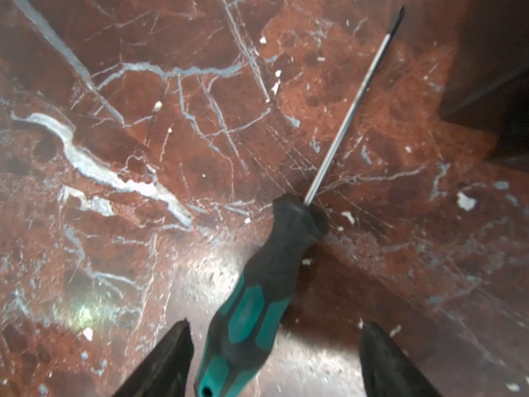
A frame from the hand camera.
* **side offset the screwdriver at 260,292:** left 0.4 cm
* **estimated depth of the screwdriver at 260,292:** 9.7 cm
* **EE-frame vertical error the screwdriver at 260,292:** up 1.0 cm
